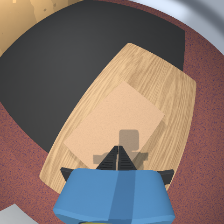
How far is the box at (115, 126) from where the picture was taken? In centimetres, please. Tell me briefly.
Around 27.5 centimeters.
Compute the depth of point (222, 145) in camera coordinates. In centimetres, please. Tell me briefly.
99.3 centimeters, roughly.
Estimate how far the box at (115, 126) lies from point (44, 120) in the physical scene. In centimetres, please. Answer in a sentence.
It's about 23.3 centimeters.
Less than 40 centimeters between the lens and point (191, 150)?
no
